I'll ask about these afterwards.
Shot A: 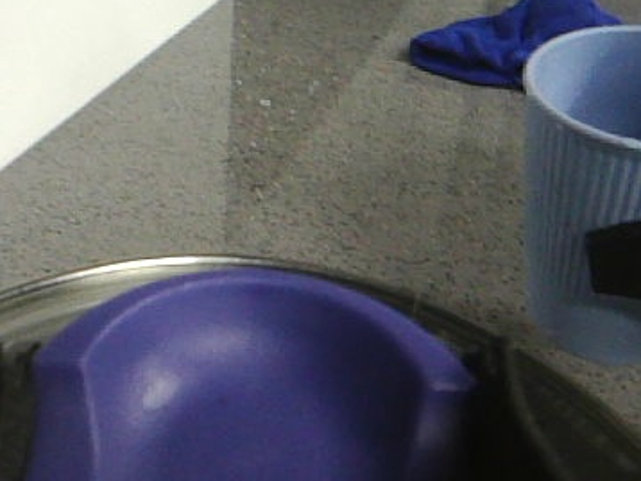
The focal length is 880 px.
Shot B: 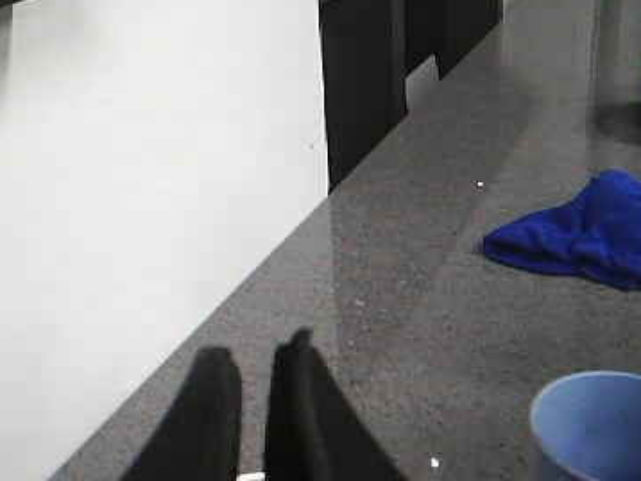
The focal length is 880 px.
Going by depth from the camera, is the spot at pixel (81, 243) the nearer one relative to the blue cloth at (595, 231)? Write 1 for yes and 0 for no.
1

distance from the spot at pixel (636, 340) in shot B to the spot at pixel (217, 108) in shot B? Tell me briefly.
Best guess: 34.6 cm.

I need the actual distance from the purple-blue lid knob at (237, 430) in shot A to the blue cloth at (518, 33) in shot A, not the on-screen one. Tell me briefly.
About 58.8 cm apart.

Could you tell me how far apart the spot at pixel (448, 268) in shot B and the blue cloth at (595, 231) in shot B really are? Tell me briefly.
roughly 12.3 cm

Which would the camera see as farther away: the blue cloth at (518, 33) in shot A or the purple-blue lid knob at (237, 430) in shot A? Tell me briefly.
Farther: the blue cloth

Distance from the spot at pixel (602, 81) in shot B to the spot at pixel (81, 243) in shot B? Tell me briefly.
Close to 84.1 cm.

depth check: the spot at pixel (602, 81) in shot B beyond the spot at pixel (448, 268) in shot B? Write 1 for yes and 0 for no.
1

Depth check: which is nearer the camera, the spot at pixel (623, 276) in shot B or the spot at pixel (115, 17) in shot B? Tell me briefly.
the spot at pixel (115, 17) in shot B

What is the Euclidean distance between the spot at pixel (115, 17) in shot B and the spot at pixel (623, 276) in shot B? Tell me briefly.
~44.4 cm

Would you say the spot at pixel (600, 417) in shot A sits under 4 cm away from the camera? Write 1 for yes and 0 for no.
0

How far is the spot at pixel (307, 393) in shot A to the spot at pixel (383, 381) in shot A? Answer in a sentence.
The distance is about 1.0 cm.

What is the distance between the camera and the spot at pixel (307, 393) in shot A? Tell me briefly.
Estimated at 11.7 cm.

